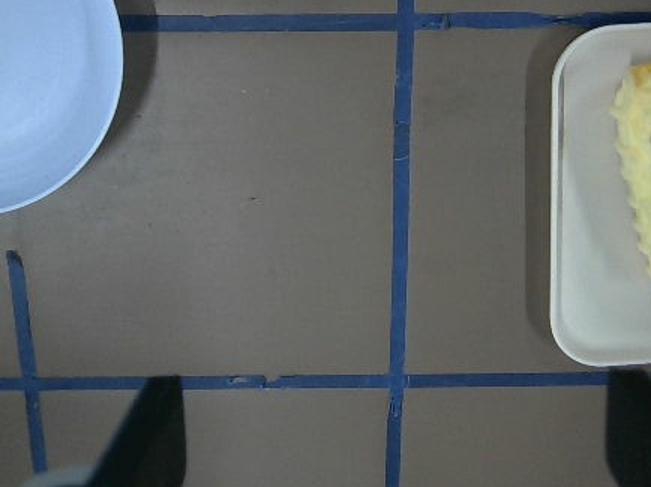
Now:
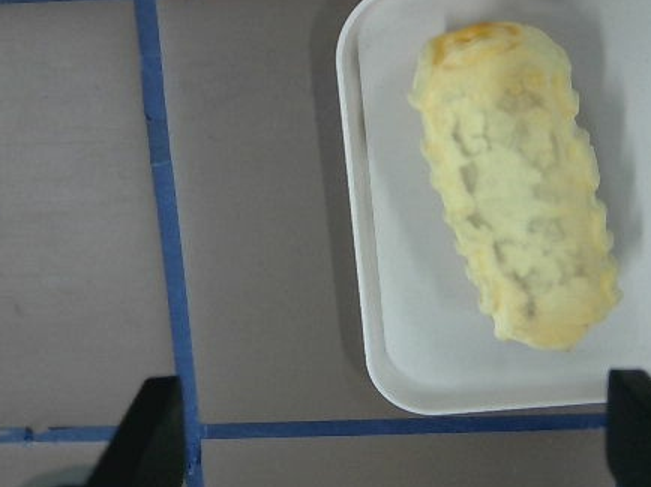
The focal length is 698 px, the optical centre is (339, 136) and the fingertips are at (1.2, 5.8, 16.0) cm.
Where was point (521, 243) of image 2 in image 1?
out of view
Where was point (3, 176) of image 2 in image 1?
[274, 165]
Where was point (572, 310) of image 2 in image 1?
out of view
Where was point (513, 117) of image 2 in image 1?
out of view
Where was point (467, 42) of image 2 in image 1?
out of view
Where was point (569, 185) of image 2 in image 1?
out of view
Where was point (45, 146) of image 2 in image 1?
[312, 142]
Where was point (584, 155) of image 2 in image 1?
out of view
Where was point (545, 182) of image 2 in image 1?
out of view
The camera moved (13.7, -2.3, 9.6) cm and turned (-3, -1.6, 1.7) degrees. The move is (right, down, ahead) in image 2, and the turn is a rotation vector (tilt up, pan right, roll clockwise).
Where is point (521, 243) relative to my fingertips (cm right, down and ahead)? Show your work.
In image 1: out of view, so can't triangulate
Depth ≈ 29.6 cm
Right of the camera = (x − centre x) × depth / focal length = (521 − 339) × 29.6 / 698 = 7.7 cm
Down from the camera = (y − centre y) × depth / focal length = (243 − 136) × 29.6 / 698 = 4.5 cm
Offset = (right, down, depth) − fingertips = (7.7, 4.5, 29.6) − (1.2, 5.8, 16.0) = (6.5, -1.3, 13.6) cm
Between the fingers? no
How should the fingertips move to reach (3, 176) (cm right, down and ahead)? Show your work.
In image 1: (274, 165)
Lens distortion: small
With the camera's turn undone = (274, 165) rotated by (3, 1.6, -1.7) degrees = (294, 130)
Disparity in x = 294 − 3 = 291 px
Pixels from centre = 294 − 339 = -45 px
Depth = (focal length × move right − pixels from centre × move ahead) / disparity = (698 × 13.7 − (-45) × 9.6) / 291 = (9562.6 − (-432)) / 291 = 9994.6 / 291 = 34.3 cm
Right of the camera = (x − centre x) × depth / focal length = (3 − 339) × 34.3 / 698 = -16.5 cm
Down from the camera = (y − centre y) × depth / focal length = (176 − 136) × 34.3 / 698 = 2.0 cm
Offset = (right, down, depth) − fingertips = (-16.5, 2.0, 34.3) − (1.2, 5.8, 16.0) = (-17.7, -3.8, 18.3) cm
Between the fingers? no
